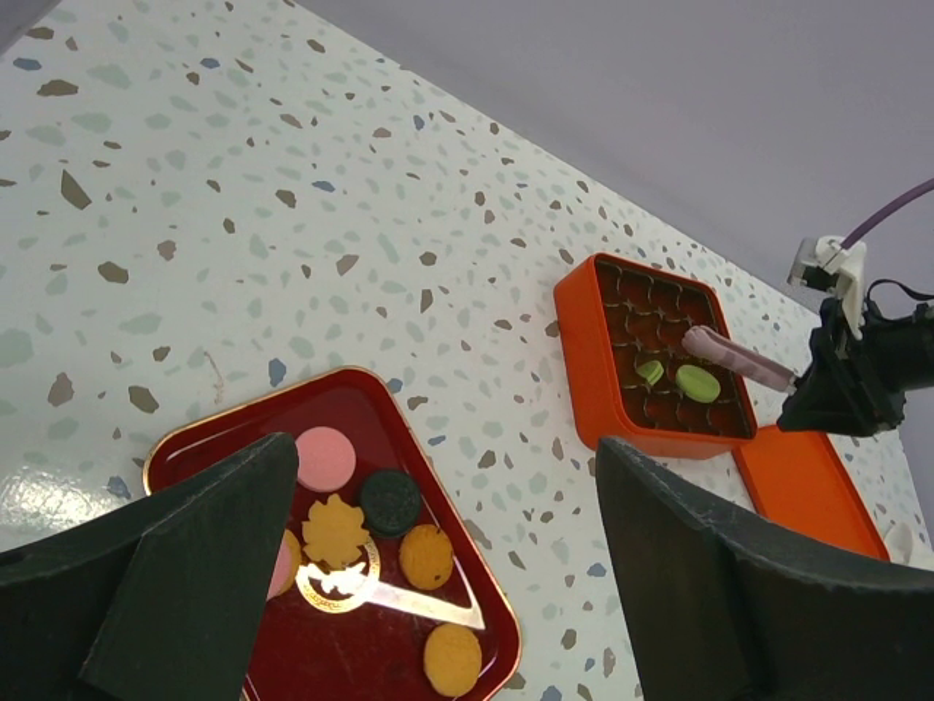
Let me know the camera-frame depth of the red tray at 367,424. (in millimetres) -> Estimated at 417 millimetres.
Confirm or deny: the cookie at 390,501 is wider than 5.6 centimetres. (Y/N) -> N
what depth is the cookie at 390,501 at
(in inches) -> 15.2 inches, roughly.
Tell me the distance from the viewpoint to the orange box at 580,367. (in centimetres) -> About 52.5 centimetres from the camera.
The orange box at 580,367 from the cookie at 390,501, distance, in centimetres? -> It's about 22.5 centimetres.
